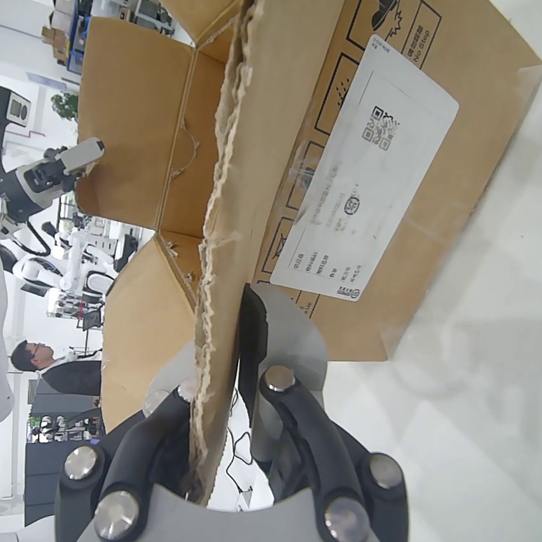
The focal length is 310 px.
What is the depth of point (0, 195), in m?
0.343
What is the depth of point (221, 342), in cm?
9.1
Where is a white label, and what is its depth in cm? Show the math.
Position in the image: (395, 117)
Endpoints: (321, 294), (416, 67)
Span in pixels = sqrt((416 - 321)^2 + (294 - 67)^2) = 246 px
Actual span ≈ 12.5 cm
Distance from the camera = focal length * actual span / span in pixels = 310 * 12.5 / 246 = 15.8 cm
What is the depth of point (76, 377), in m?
2.243
